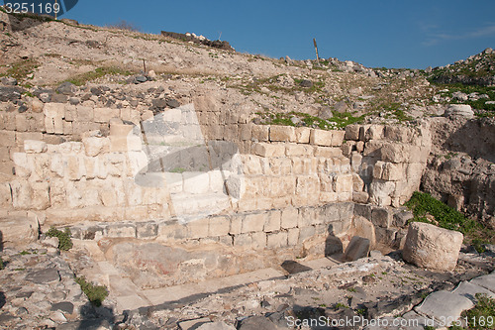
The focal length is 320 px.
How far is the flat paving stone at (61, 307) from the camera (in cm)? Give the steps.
Opposite edges: (51, 304), (73, 309)
Real size ≈ 23.5 cm
Size in pixels = √((73 − 51)² + (309 − 304)²) = 23 px
Depth = focal length × real size / size in pixels = 320 × 23.5 / 23 = 327.0 cm
